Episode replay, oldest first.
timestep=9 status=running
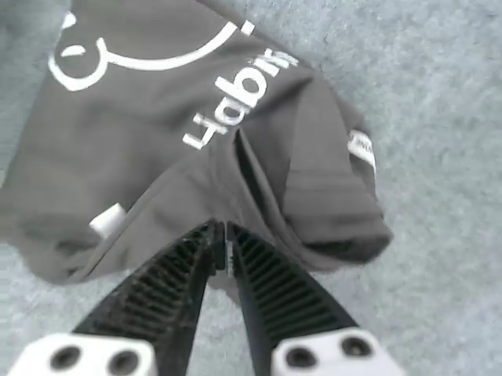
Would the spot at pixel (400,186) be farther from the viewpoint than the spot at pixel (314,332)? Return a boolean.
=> true
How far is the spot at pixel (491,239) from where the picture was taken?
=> 210 mm
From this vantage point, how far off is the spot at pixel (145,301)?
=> 91 mm
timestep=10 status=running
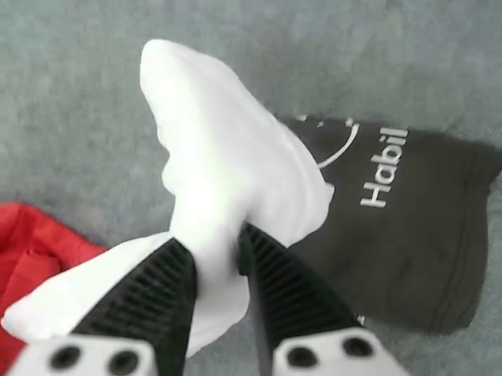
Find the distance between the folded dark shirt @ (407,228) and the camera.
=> 267 mm
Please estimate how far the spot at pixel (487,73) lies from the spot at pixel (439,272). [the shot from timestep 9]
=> 117 mm
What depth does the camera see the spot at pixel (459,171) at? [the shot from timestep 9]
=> 193 mm
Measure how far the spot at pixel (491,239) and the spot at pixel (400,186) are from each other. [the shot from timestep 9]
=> 69 mm
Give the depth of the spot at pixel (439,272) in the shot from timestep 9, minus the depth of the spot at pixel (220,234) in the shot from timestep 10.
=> 91 mm
